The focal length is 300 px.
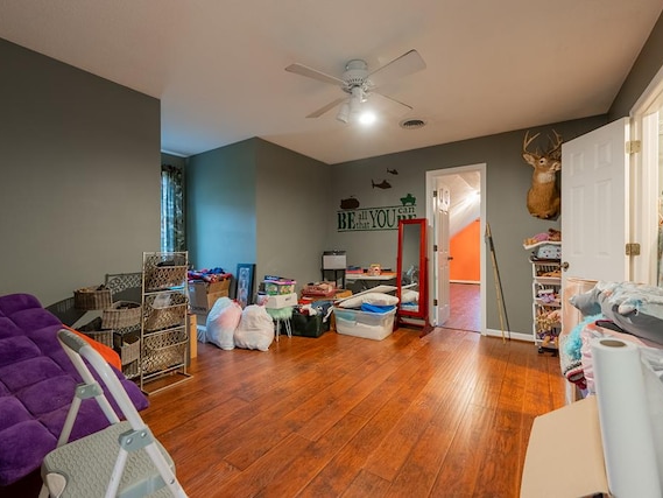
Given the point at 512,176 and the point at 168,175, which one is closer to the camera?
the point at 512,176

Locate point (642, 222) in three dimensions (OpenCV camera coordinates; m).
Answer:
(2.31, -0.20, 2.17)

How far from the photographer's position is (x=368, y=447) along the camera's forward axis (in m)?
1.72

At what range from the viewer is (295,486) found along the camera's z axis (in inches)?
57.2

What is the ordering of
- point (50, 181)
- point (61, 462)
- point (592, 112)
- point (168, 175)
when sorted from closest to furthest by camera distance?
point (61, 462), point (50, 181), point (592, 112), point (168, 175)

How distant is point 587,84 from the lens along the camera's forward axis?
256cm

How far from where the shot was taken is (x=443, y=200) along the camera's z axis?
452 centimetres

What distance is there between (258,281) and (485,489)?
124 inches

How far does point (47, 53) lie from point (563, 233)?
4488 millimetres

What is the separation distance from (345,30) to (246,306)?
311 centimetres

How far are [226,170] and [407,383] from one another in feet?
11.4

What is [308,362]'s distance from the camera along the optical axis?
2972mm

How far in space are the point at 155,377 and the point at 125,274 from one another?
0.92m

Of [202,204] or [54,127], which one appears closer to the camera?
[54,127]

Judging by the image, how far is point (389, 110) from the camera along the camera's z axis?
10.1ft

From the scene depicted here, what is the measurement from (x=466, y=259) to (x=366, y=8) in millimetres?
7940

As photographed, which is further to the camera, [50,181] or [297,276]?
[297,276]

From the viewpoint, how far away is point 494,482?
1.44 m

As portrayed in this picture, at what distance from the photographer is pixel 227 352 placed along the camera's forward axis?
10.8 feet

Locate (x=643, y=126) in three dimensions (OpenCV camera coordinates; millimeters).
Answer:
(2302, -901, 2158)

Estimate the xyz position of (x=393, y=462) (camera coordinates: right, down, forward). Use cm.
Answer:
(33, 113, 160)

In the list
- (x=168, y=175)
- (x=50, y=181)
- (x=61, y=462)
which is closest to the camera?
(x=61, y=462)

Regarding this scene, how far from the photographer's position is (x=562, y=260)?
2.86m
